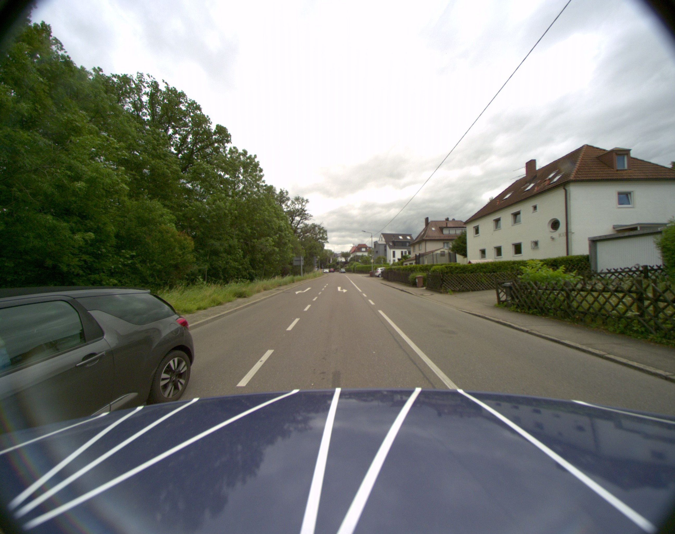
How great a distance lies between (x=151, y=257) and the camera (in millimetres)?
12817

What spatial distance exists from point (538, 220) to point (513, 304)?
15850 millimetres

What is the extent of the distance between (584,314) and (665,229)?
18.4 ft

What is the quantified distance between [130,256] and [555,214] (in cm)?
2729

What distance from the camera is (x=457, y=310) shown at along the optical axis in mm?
9274

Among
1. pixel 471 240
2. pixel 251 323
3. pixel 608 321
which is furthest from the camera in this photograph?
pixel 471 240

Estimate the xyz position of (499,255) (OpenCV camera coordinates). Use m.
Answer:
(16.78, -1.52, 24.78)

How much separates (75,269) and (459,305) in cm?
1625

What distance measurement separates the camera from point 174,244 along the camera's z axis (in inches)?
539

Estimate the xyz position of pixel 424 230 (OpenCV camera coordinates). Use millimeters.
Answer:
(17766, -8142, 49268)

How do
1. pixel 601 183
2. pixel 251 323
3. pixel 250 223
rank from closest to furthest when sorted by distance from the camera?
pixel 251 323
pixel 601 183
pixel 250 223

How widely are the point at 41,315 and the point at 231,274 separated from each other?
21250 millimetres

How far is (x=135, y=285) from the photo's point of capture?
12414 millimetres

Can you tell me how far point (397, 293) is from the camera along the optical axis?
631 inches

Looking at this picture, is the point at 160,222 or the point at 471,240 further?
the point at 471,240

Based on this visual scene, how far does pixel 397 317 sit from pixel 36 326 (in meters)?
7.57

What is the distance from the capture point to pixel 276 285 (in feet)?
68.6

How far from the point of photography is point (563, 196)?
16924mm

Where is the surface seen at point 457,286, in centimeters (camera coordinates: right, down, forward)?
(692, 99, 1379)

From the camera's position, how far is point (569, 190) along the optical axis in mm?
16451

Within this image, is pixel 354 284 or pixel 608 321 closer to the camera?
pixel 608 321

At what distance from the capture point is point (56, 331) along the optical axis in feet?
6.18

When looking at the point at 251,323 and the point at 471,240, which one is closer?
the point at 251,323
